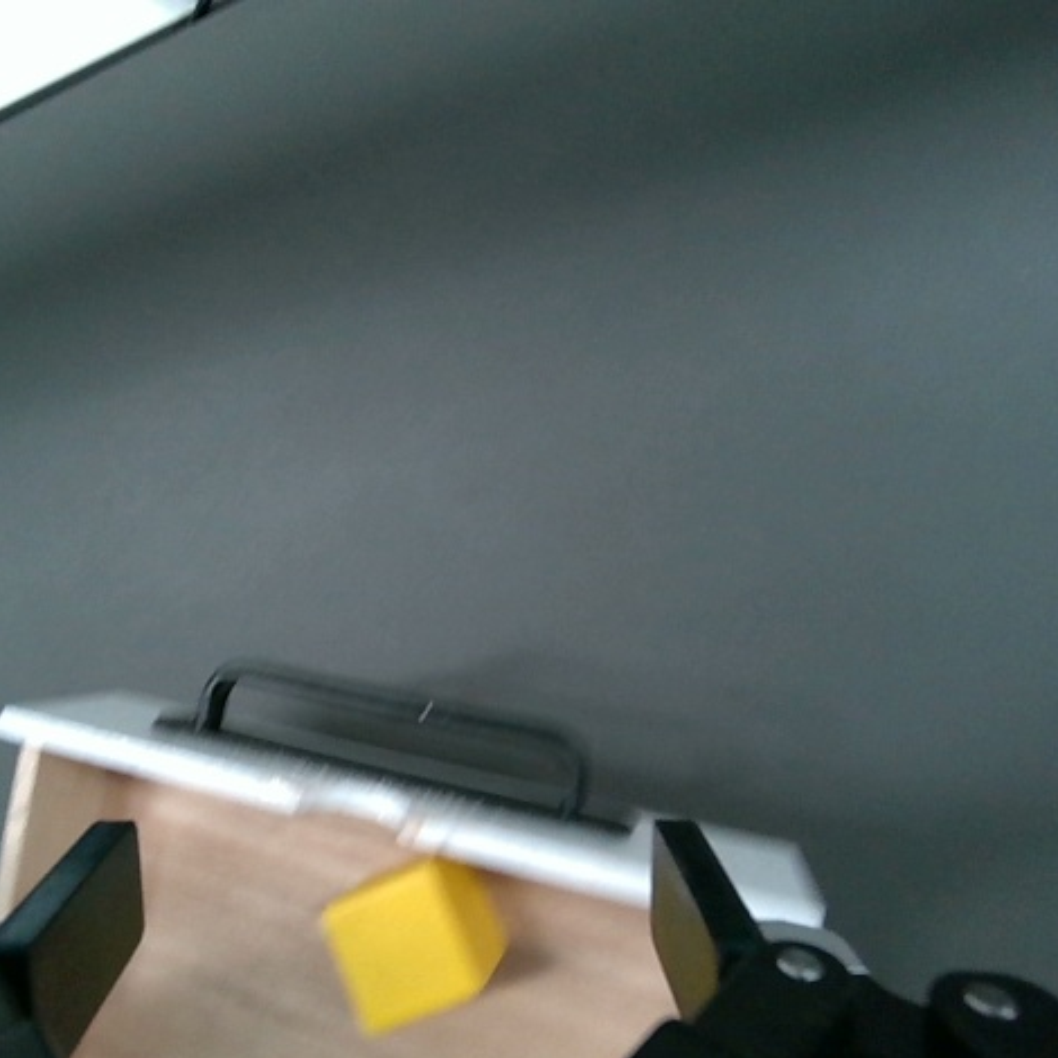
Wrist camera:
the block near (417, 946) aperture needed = 7 centimetres
